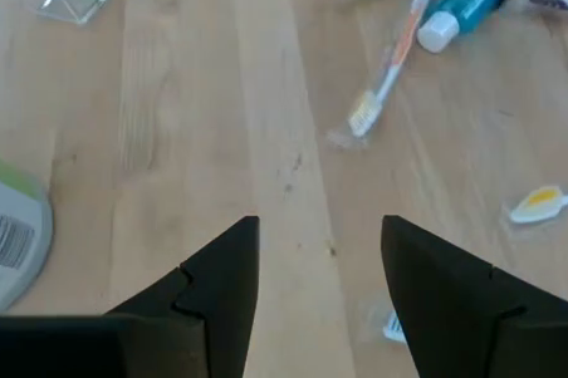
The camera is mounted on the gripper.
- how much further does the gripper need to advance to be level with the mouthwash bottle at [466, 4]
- 0.218 metres
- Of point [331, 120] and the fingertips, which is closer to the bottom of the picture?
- the fingertips
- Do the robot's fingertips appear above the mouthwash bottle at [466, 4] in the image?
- no
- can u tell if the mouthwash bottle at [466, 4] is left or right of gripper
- right
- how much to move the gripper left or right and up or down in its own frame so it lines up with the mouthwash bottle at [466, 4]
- 0.124 metres right / 0.061 metres up
